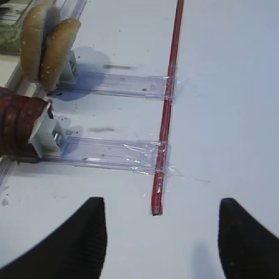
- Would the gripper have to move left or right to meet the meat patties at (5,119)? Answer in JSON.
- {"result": "left"}
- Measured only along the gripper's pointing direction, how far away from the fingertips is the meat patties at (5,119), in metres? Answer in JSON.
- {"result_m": 0.174}
